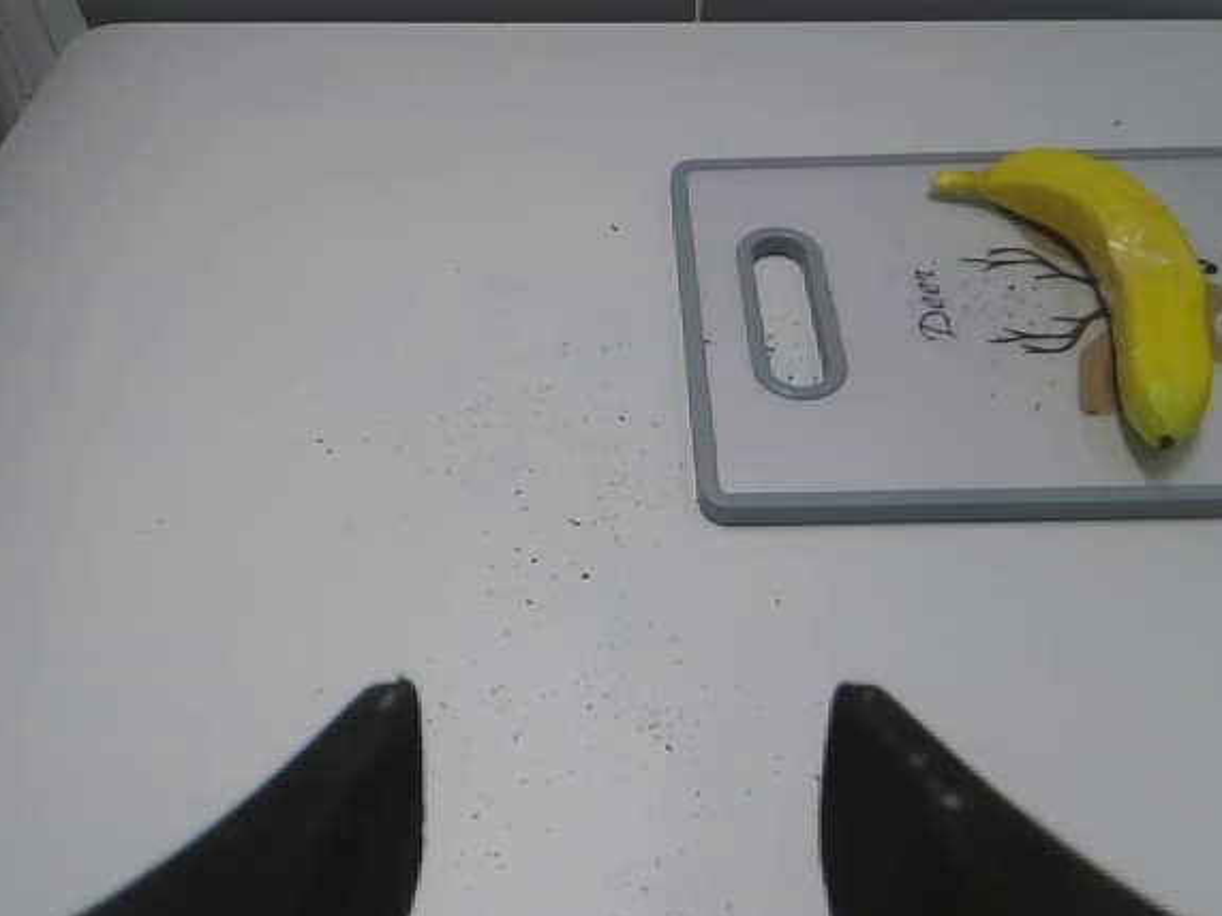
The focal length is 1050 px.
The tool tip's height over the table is 216 mm.
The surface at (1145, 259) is 38 mm above the table.
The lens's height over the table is 330 mm.
